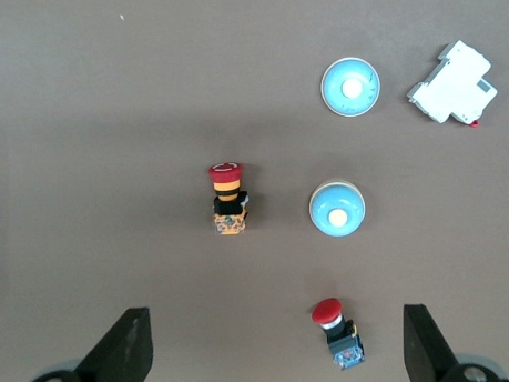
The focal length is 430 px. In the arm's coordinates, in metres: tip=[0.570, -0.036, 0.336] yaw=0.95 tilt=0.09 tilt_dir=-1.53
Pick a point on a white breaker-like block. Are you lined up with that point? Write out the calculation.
White breaker-like block: at (456, 91)
Going straight down, the gripper lands at: (312, 159)
Offset right in the picture ≈ 0.150 m
Offset up in the picture ≈ 0.075 m
Picture right, in the arm's axes = (cos(yaw), sin(yaw)) = (cos(0.95), sin(0.95)) = (0.582, 0.813)
Picture up, in the arm's axes = (-sin(yaw), cos(yaw)) = (-0.813, 0.582)
Move = offset right * picture right + offset up * picture up = 0.150 * (0.582, 0.813) + 0.075 * (-0.813, 0.582) = (0.026, 0.166) m
Target = tip + move = (0.570, -0.036) + (0.026, 0.166) = (0.596, 0.130) m
Distance to move = sqrt(0.026^2 + 0.166^2) = 0.168 m
Lined up (within 0.02 m)? 0.168 >= 0.02, so no
